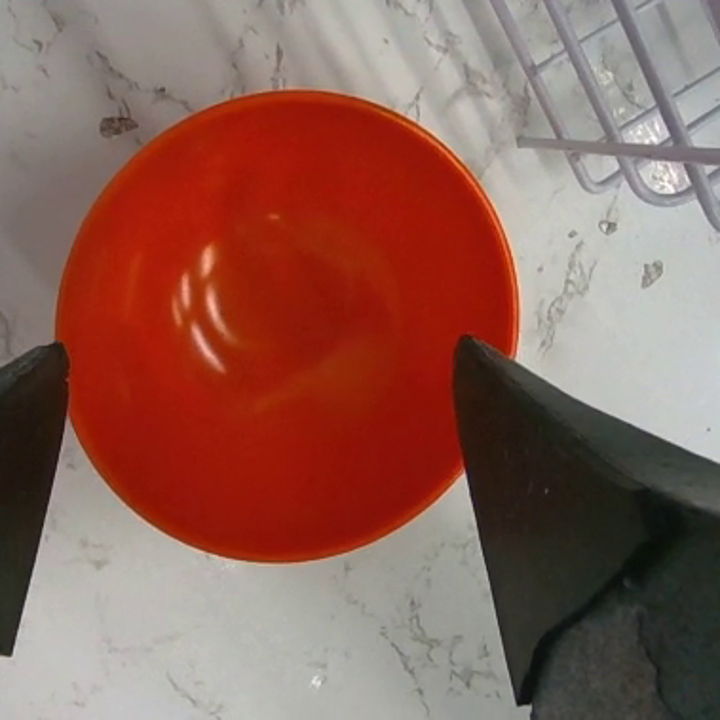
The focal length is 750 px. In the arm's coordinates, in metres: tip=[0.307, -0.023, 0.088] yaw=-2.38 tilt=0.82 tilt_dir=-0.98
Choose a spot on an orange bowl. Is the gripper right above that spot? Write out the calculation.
Orange bowl: at (280, 272)
Spot straight below the gripper: (223, 317)
Gap right in the image ≈ 0.017 m
Gap up in the image ≈ 0.012 m
Image right, in the arm's axes = (cos(yaw), sin(yaw)) = (cos(-2.38), sin(-2.38)) = (-0.724, -0.690)
Image up, in the arm's axes = (-sin(yaw), cos(yaw)) = (0.690, -0.724)
Move = gap right × image right + gap up × image up = 0.017 × (-0.724, -0.690) + 0.012 × (0.690, -0.724) = (-0.004, -0.020) m
Target = tip + move = (0.307, -0.023) + (-0.004, -0.020) = (0.303, -0.043) m
Distance to move = √((-0.004)² + (-0.020)²) = 0.02040 m
Lined up (within 0.02 m)? 0.02040 ≥ 0.02, so no
